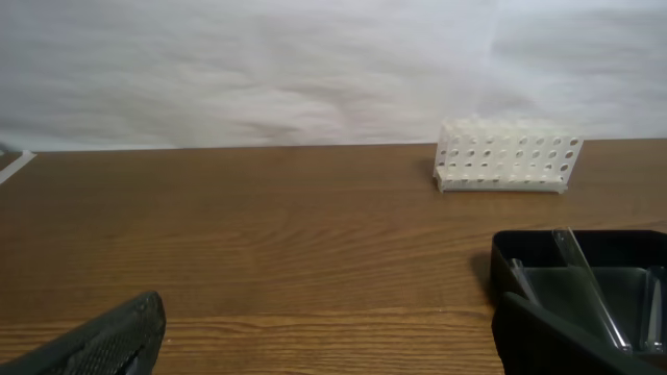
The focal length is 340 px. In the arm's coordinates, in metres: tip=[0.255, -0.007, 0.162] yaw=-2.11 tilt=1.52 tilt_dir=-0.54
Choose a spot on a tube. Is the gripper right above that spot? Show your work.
Tube: at (589, 286)
Going straight down, the gripper lands: below the image
Offset right in the image ≈ 0.245 m
Offset up in the image ≈ 0.176 m
Image right, in the arm's axes = (cos(yaw), sin(yaw)) = (cos(-2.11), sin(-2.11)) = (-0.513, -0.858)
Image up, in the arm's axes = (-sin(yaw), cos(yaw)) = (0.858, -0.513)
Move = offset right × image right + offset up × image up = 0.245 × (-0.513, -0.858) + 0.176 × (0.858, -0.513) = (0.025, -0.300) m
New position = tip + move = (0.255, -0.007) + (0.025, -0.300) = (0.280, -0.307) m
Length of the move = √(0.025² + (-0.300)²) = 0.301 m
Lined up (within 0.02 m)? 0.301 ≥ 0.02, so no
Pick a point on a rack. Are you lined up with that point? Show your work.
Rack: at (504, 156)
Going straight down, the gripper lands: below the image
Offset right in the image ≈ 0.231 m
Offset up in the image ≈ 0.363 m
Image right, in the arm's axes = (cos(yaw), sin(yaw)) = (cos(-2.11), sin(-2.11)) = (-0.513, -0.858)
Image up, in the arm's axes = (-sin(yaw), cos(yaw)) = (0.858, -0.513)
Move = offset right × image right + offset up × image up = 0.231 × (-0.513, -0.858) + 0.363 × (0.858, -0.513) = (0.193, -0.384) m
New position = tip + move = (0.255, -0.007) + (0.193, -0.384) = (0.448, -0.391) m
Length of the move = √(0.193² + (-0.384)²) = 0.430 m
Lined up (within 0.02 m)? 0.430 ≥ 0.02, so no
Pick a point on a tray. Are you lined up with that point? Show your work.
Tray: at (521, 250)
Going straight down, the gripper lands: below the image
Offset right in the image ≈ 0.188 m
Offset up in the image ≈ 0.204 m
Image right, in the arm's axes = (cos(yaw), sin(yaw)) = (cos(-2.11), sin(-2.11)) = (-0.513, -0.858)
Image up, in the arm's axes = (-sin(yaw), cos(yaw)) = (0.858, -0.513)
Move = offset right × image right + offset up × image up = 0.188 × (-0.513, -0.858) + 0.204 × (0.858, -0.513) = (0.079, -0.266) m
New position = tip + move = (0.255, -0.007) + (0.079, -0.266) = (0.334, -0.273) m
Length of the move = √(0.079² + (-0.266)²) = 0.277 m
Lined up (within 0.02 m)? 0.277 ≥ 0.02, so no
